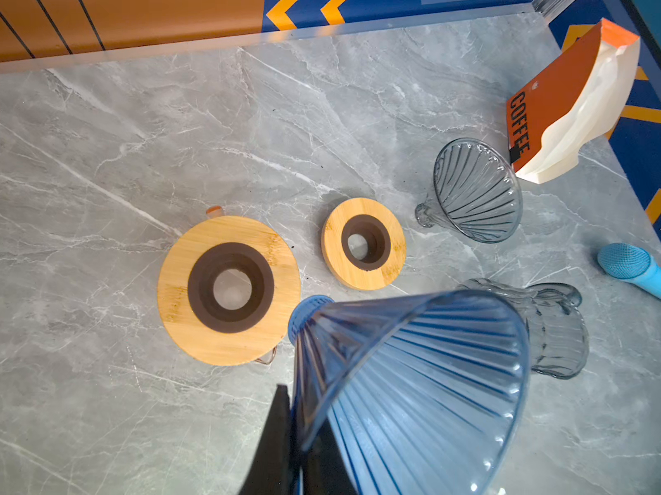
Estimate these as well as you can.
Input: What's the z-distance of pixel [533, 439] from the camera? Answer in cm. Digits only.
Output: 37.5
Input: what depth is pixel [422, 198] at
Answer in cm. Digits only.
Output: 39.2
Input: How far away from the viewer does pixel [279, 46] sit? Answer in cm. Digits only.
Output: 36.2
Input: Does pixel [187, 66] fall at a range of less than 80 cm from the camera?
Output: Yes.
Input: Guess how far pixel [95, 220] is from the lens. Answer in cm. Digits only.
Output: 25.1
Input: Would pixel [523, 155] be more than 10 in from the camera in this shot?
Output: Yes.
